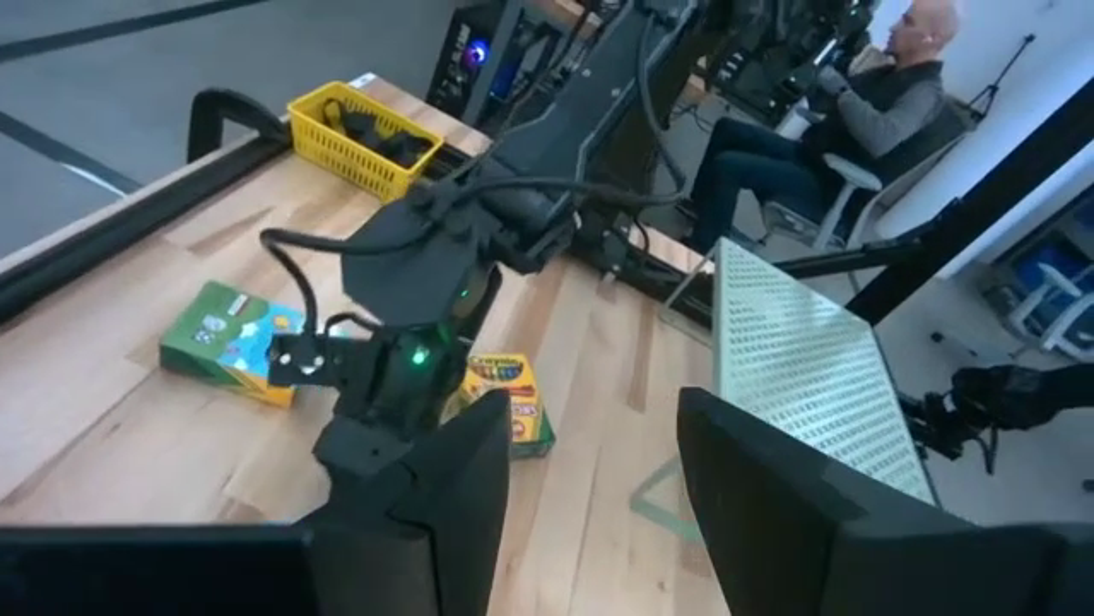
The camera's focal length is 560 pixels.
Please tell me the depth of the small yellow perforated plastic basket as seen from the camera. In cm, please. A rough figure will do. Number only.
62

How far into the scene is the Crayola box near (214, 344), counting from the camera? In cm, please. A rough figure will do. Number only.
40

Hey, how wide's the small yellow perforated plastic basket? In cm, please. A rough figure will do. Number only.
16

